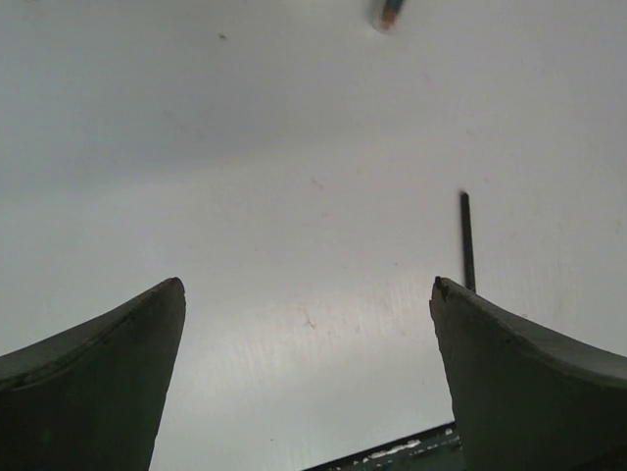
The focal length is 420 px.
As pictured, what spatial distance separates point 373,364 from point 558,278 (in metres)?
0.162

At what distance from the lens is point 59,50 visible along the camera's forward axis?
23.5 centimetres

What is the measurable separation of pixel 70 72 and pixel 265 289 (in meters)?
0.173

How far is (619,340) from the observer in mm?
351

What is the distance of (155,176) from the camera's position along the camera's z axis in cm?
25.6

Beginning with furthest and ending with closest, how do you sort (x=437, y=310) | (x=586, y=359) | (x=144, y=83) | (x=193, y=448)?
(x=193, y=448), (x=144, y=83), (x=437, y=310), (x=586, y=359)

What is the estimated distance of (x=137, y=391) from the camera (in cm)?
10.7

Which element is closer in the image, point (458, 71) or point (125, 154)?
point (125, 154)

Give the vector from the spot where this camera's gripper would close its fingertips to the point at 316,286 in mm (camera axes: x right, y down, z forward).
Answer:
(4, 16, 138)

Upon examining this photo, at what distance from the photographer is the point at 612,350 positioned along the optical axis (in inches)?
13.82

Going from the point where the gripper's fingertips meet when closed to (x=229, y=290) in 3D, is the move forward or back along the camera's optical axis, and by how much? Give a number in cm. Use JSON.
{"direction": "forward", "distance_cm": 12.6}

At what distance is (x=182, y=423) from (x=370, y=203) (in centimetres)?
19.5

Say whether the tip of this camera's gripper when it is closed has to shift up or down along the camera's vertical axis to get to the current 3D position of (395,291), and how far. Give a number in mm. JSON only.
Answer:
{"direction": "down", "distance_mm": 22}

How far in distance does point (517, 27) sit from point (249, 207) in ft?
0.735

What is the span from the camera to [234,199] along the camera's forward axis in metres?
0.268

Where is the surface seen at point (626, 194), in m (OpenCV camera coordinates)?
(0.248, -0.032, 0.332)

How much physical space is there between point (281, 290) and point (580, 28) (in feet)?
0.934

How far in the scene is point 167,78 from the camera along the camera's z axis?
0.819ft

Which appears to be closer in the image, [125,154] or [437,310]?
[437,310]

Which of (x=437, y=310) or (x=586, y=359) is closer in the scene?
(x=586, y=359)

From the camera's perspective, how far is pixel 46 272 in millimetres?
250

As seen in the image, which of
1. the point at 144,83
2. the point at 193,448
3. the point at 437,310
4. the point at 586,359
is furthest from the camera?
the point at 193,448

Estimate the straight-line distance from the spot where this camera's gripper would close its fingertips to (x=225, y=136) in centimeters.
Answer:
14.7

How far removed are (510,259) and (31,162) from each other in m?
0.327

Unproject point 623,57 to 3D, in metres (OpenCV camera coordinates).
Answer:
(0.232, -0.133, 0.314)

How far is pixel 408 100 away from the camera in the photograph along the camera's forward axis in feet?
0.928

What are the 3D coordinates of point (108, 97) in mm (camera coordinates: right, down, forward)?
(-120, -80, 244)
